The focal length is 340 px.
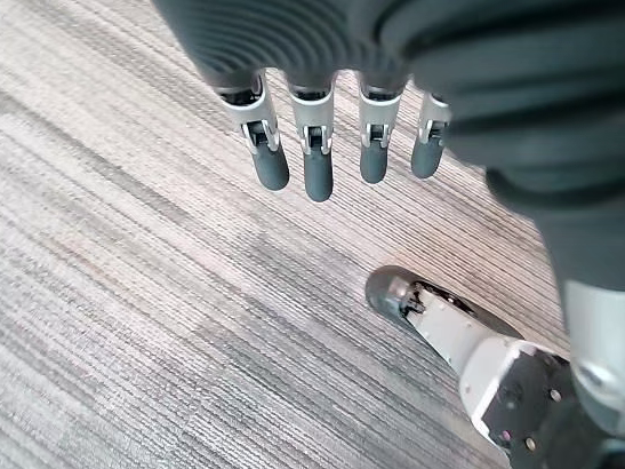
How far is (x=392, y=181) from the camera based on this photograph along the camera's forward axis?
0.46 m

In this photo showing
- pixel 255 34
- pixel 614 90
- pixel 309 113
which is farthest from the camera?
pixel 309 113

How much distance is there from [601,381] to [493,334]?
0.19 m

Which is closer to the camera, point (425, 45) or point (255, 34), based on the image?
point (425, 45)

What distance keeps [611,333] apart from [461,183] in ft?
1.39

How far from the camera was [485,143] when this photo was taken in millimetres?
51

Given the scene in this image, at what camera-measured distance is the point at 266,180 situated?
170 millimetres

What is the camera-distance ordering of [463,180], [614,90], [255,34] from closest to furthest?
1. [614,90]
2. [255,34]
3. [463,180]

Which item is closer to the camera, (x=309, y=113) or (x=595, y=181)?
(x=595, y=181)

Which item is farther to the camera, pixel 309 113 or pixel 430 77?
pixel 309 113

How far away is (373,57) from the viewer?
0.07 m

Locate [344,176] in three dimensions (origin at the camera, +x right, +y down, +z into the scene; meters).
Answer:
(0.044, -0.078, 0.464)

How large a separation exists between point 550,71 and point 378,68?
4.6 centimetres

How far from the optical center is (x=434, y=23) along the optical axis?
0.05 metres

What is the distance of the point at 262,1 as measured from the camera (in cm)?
6.2

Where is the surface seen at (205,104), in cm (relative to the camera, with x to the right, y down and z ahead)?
(-14.5, -17.7, 48.9)

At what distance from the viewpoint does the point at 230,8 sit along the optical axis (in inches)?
2.49

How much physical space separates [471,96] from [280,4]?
1.46 inches

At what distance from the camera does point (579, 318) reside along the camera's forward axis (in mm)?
63

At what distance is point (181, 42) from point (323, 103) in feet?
0.20

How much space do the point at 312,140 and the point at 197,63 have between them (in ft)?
0.23

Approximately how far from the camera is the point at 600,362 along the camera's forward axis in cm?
6.6

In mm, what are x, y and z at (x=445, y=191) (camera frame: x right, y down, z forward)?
(178, -58, 449)
